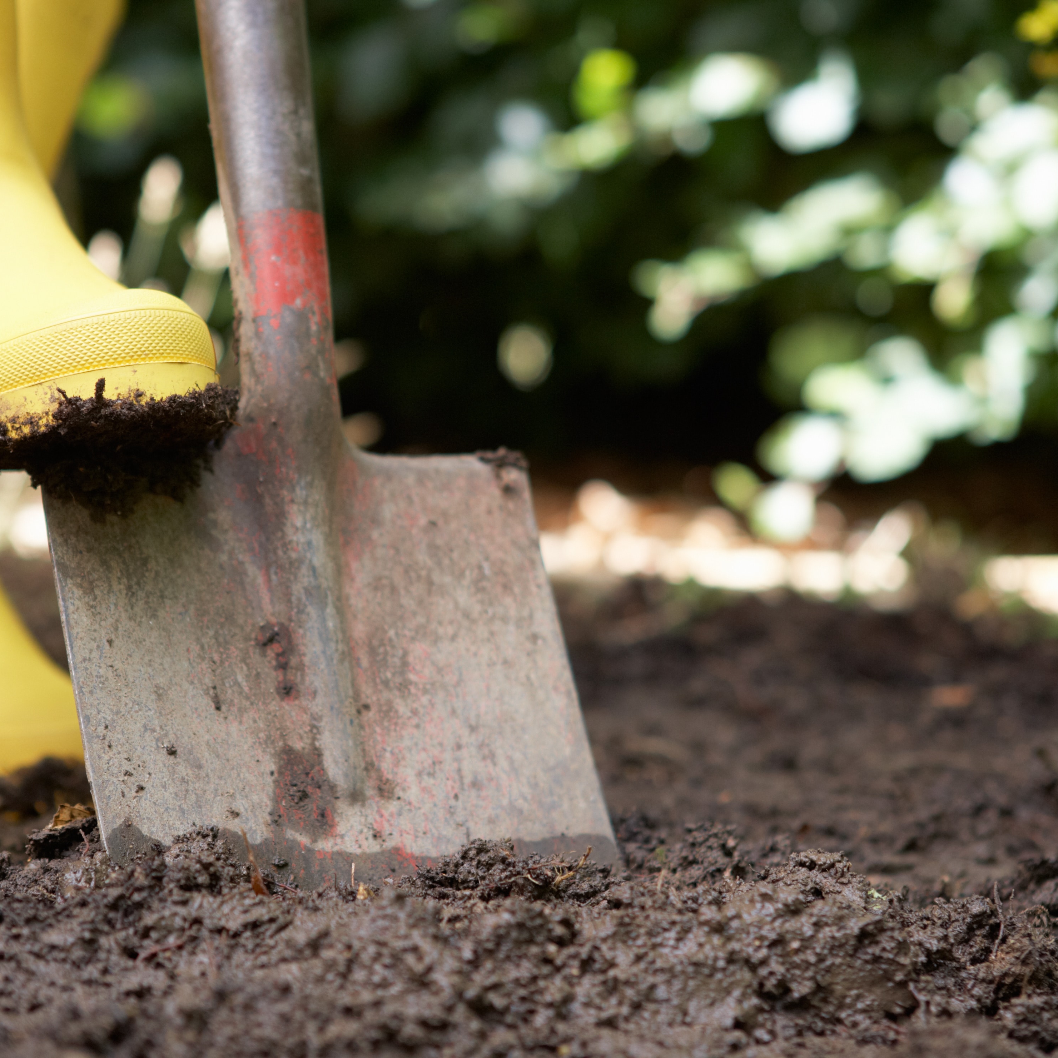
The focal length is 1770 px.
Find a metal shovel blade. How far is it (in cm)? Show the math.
Location: (314, 705)
Edges: (68, 636), (576, 711)
Size in the image = sqrt((576 - 68)**2 + (711 - 636)**2) = 514 px
Actual size ~ 19.5 cm
Depth = focal length * actual size / size in the image = 1770 * 19.5 / 514 = 67.1 cm
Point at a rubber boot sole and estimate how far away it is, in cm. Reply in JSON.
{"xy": [40, 411], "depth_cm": 60.5}
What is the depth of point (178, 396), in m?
0.621
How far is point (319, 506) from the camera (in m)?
0.688
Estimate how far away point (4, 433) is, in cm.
60.8
